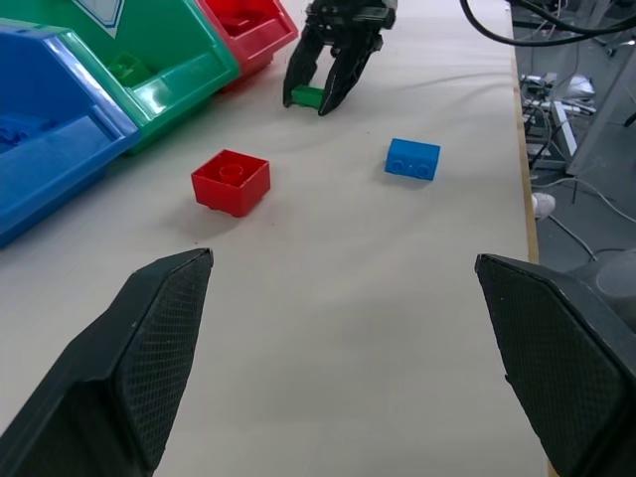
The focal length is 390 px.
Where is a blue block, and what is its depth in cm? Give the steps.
Position in the image: (413, 159)
Edge pixels: (388, 154), (436, 163)
Size in the image = √((436 − 388)² + (163 − 154)²) = 49 px
Real size ≈ 2.9 cm
Depth = focal length × real size / size in the image = 390 × 2.9 / 49 = 23.1 cm
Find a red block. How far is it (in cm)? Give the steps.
Position in the image: (231, 183)
Edge pixels: (193, 172), (265, 192)
Size in the image = √((265 − 193)² + (192 − 172)²) = 75 px
Real size ≈ 4.0 cm
Depth = focal length × real size / size in the image = 390 × 4.0 / 75 = 20.8 cm
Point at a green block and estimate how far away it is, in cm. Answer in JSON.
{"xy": [308, 96], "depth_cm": 31.1}
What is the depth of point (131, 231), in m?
0.21
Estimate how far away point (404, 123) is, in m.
0.30
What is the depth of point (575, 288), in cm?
7.2
